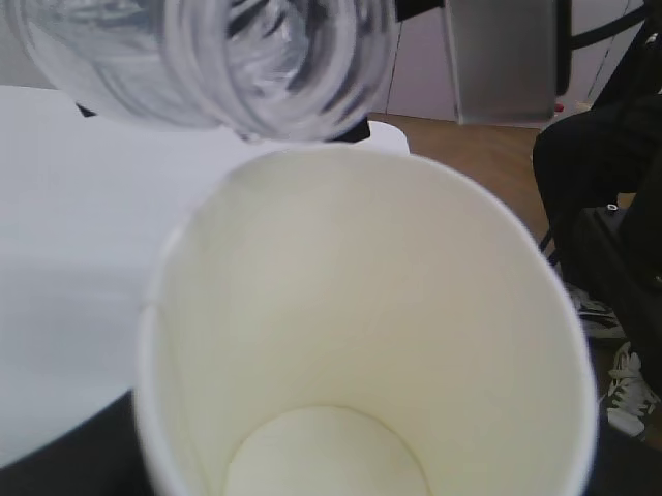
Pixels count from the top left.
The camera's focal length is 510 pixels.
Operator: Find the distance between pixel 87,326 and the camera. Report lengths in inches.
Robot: I'd say 10.8 in.
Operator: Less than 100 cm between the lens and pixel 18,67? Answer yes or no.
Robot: Yes
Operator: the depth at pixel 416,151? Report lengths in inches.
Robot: It's 78.7 in away.
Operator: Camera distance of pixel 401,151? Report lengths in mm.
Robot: It's about 460 mm away.
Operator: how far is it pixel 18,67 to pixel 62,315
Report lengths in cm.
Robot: Close to 72.0 cm.
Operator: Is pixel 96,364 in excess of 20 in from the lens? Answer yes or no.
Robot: No
